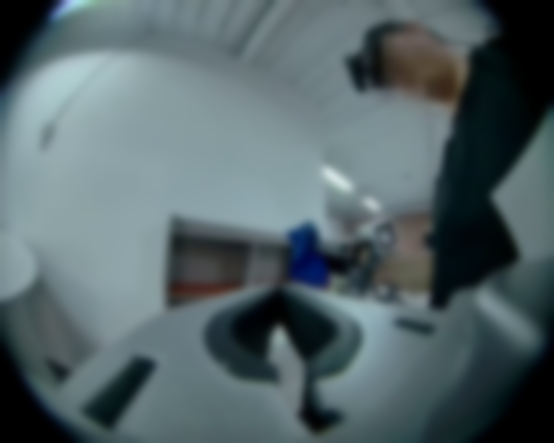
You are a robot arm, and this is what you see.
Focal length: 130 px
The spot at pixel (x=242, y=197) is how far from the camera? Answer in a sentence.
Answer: It's 25.5in away.
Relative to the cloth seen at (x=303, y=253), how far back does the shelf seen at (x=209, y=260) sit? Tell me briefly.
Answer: 10.3in.
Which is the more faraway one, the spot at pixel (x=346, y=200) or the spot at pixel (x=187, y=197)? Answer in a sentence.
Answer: That's the spot at pixel (x=346, y=200).
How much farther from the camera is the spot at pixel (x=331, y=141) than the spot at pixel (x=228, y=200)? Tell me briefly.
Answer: 48.4in behind.
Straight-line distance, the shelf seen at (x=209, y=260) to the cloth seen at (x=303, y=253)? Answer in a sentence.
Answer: It's about 17.7in.
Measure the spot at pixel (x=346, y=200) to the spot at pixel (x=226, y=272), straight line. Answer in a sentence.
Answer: It's about 173.8in.
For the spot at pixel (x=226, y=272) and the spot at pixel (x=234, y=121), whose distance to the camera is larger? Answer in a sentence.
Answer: The spot at pixel (x=234, y=121) is further.
